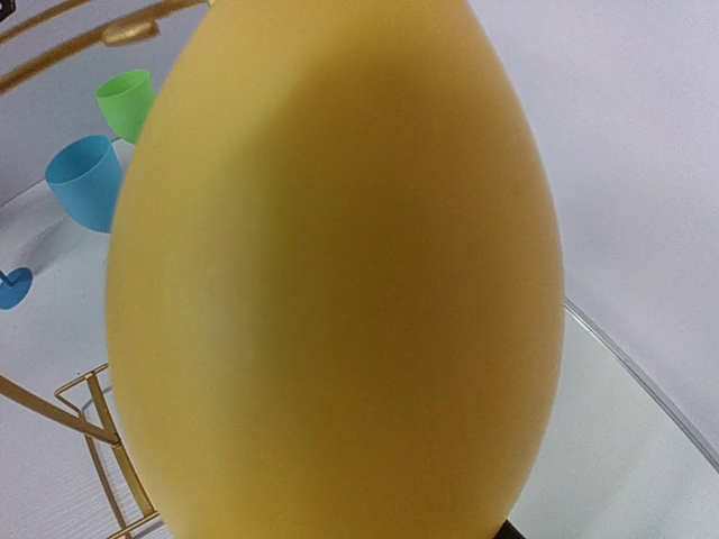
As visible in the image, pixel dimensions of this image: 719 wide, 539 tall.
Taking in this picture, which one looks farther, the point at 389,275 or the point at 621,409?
the point at 621,409

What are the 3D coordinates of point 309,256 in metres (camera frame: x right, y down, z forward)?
(-0.005, -0.002, 0.046)

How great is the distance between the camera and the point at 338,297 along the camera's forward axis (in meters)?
0.05

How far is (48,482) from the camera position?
0.27m

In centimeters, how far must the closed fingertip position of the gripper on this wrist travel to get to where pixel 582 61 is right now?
36.9

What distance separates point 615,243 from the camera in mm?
339

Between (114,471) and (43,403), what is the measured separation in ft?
0.51

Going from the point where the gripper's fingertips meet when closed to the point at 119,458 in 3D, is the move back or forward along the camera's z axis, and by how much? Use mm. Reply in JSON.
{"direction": "forward", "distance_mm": 163}

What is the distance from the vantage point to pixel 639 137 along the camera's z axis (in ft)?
0.87

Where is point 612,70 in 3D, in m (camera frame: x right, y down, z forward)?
(0.228, -0.175, 0.253)

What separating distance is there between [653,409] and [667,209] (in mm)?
222

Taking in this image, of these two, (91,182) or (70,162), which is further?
(70,162)

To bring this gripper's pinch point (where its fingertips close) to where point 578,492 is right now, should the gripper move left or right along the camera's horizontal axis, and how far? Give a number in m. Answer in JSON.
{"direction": "right", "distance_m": 0.214}

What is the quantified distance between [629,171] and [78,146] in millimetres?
567

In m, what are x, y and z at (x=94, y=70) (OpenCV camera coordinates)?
(-0.453, -0.353, 0.515)

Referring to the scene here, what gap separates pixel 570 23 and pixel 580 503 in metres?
0.44

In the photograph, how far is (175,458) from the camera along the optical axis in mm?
52

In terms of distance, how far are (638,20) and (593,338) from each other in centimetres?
33.3

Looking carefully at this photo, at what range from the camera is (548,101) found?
327 millimetres

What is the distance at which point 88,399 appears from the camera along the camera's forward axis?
33.1 centimetres

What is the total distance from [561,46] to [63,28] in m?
0.71

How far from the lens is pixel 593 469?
290mm

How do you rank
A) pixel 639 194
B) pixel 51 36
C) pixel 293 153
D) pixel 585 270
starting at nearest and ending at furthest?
pixel 293 153, pixel 639 194, pixel 585 270, pixel 51 36

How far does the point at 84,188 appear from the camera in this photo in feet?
1.01

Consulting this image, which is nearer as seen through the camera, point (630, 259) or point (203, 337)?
point (203, 337)

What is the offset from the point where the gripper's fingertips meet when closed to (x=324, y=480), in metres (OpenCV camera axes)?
(-0.003, -0.022, -0.044)

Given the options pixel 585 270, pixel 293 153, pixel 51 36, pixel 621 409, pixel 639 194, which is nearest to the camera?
pixel 293 153
